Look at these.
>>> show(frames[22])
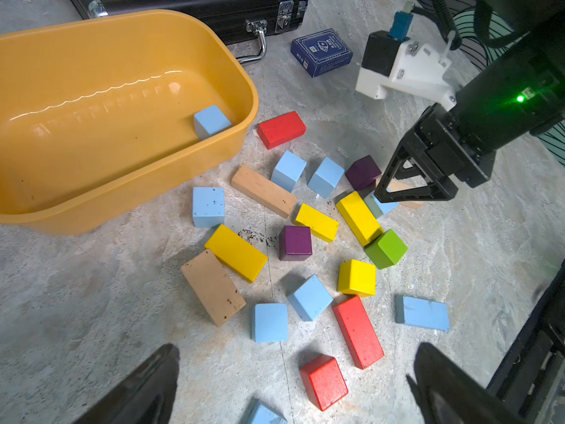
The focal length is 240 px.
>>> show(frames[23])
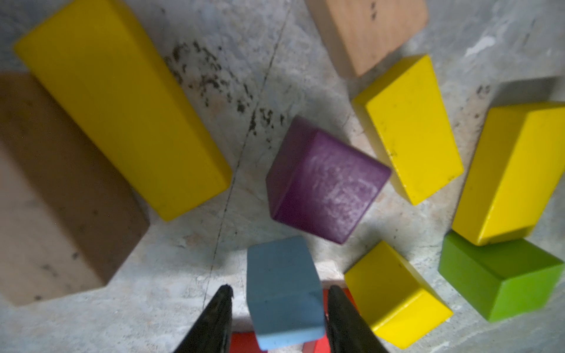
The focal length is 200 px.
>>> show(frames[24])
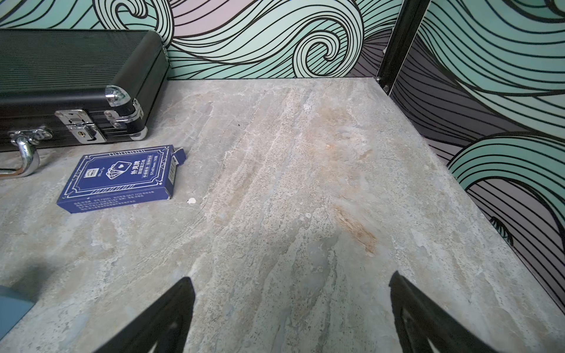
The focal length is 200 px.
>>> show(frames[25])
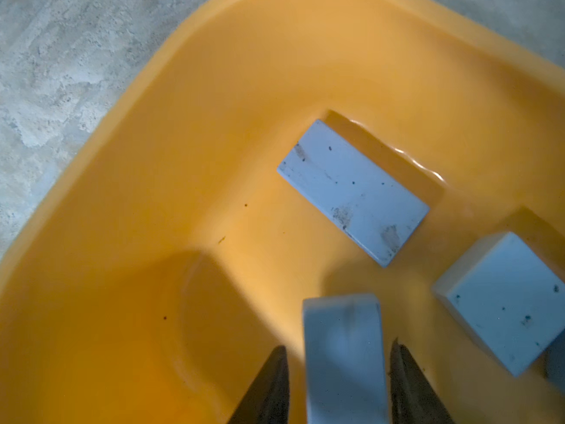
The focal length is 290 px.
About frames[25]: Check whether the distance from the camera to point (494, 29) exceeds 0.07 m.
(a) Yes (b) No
(a)
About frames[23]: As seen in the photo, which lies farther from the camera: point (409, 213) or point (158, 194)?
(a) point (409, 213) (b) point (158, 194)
(a)
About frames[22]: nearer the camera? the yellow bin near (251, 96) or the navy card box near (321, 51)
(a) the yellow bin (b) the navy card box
(a)
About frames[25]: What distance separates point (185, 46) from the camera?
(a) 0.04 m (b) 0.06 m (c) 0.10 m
(c)
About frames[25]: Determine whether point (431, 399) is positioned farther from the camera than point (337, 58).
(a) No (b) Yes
(a)
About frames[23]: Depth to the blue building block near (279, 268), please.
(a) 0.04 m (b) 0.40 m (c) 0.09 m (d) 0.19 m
(c)
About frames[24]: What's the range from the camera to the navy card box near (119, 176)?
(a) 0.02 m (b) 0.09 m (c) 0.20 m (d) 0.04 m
(c)
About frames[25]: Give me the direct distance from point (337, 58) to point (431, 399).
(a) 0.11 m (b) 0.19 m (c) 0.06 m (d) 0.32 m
(a)
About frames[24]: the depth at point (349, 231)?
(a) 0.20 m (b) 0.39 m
(a)
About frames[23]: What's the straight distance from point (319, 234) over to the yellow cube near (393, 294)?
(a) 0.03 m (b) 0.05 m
(b)
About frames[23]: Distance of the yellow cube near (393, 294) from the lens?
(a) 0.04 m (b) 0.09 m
(b)
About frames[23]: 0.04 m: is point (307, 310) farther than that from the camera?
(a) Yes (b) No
(a)
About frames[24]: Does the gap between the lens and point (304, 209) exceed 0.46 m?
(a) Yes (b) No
(b)
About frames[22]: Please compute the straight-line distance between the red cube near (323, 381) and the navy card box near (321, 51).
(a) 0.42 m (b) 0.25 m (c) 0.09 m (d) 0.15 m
(a)
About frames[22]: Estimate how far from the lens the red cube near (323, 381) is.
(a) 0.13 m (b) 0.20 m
(b)
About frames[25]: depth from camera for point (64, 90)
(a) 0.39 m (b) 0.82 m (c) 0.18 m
(c)
